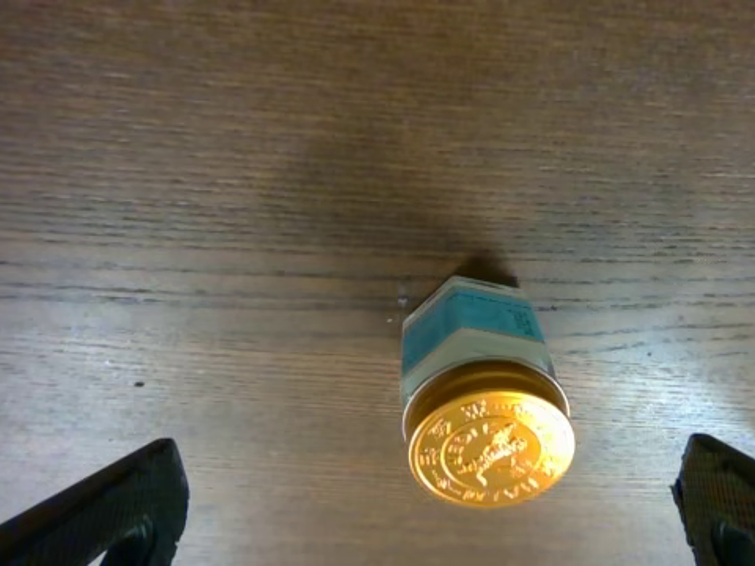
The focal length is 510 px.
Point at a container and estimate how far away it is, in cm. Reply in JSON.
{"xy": [486, 426], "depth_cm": 11.2}
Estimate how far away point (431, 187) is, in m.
0.141
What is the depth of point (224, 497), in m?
0.196
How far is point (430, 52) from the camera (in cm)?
12.5
